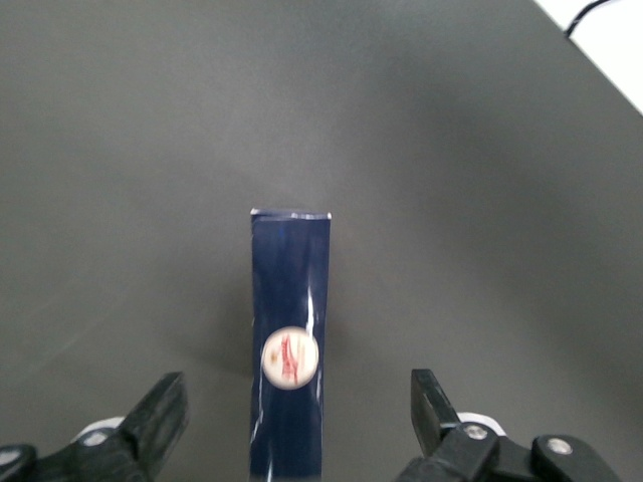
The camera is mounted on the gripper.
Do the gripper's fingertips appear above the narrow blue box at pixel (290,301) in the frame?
no
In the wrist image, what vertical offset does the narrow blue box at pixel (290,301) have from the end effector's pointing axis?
1.4 centimeters up
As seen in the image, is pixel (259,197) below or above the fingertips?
above
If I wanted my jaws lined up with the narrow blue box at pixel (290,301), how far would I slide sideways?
0.6 centimeters left
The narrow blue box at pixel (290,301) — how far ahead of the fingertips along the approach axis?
5.2 centimeters
